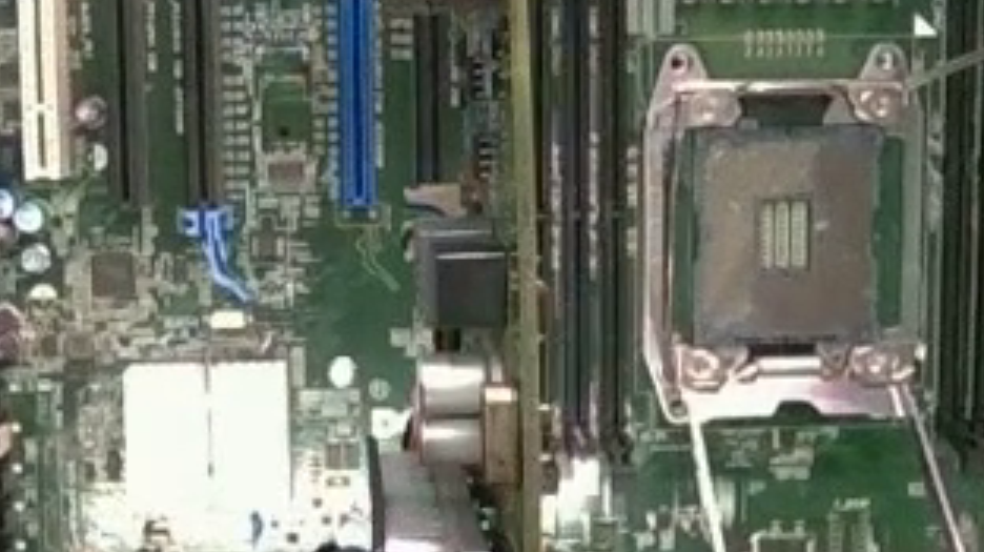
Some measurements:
If the camera turned away from the CPU socket by mistake, from which edge of the view would the CPU socket leave, right or left?
Answer: Right
Suppose you trimmed away the right half of the picture. Would most of the CPU socket remain?
Answer: No
